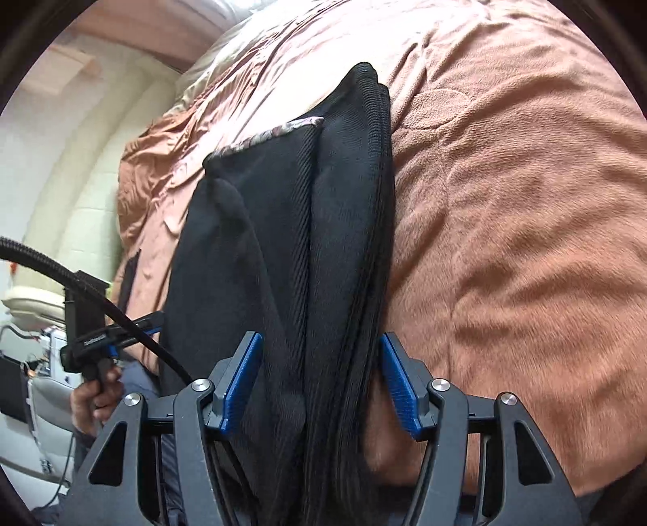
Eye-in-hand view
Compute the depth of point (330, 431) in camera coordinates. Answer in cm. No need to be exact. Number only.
10

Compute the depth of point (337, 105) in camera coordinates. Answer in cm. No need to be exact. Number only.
17

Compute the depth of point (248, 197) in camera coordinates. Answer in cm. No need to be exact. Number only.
18

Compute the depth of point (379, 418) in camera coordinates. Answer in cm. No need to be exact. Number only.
11

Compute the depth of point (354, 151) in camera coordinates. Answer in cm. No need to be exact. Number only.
14

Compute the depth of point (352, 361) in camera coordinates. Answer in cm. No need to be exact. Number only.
11

